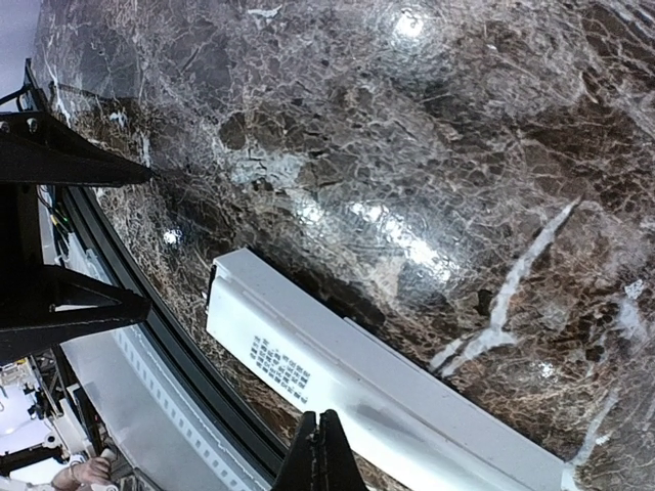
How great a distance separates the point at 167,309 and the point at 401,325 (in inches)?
6.28

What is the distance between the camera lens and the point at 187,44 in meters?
0.143

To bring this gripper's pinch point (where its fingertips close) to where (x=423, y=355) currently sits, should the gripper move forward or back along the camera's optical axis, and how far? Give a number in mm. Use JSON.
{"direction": "forward", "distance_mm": 20}

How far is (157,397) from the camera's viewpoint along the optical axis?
0.267 metres

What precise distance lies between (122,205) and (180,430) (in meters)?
0.192

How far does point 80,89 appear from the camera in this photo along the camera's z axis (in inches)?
9.24

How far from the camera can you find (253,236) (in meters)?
0.146

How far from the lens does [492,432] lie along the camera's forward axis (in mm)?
93

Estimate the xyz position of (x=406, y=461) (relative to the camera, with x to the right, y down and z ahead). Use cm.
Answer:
(2.7, 6.7, 9.2)

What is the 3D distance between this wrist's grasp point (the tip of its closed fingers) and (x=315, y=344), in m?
0.026

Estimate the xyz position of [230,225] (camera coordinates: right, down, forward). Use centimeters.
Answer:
(-3.9, -0.9, 15.3)

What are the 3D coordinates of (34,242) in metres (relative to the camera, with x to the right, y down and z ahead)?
(-0.147, -0.002, 0.141)

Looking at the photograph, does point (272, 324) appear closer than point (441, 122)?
No

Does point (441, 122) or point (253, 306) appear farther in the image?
point (253, 306)

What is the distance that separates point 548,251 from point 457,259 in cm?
2.7

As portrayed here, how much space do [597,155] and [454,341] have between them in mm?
71

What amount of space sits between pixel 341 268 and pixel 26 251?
0.506 feet

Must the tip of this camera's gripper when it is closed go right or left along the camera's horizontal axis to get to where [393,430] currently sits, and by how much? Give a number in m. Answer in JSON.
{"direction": "right", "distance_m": 0.022}

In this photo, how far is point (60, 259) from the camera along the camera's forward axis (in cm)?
35.6

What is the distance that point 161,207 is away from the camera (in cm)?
18.6

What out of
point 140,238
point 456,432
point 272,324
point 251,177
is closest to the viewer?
point 456,432

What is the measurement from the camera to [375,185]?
10.9 cm

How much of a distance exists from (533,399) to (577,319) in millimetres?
32

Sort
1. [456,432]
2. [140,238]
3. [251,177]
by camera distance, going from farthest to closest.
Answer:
[140,238] > [251,177] > [456,432]

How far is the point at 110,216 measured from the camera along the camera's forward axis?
23.6 cm

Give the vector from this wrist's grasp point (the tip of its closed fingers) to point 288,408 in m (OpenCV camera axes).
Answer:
(-0.016, 0.030, 0.071)

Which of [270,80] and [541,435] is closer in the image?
[541,435]
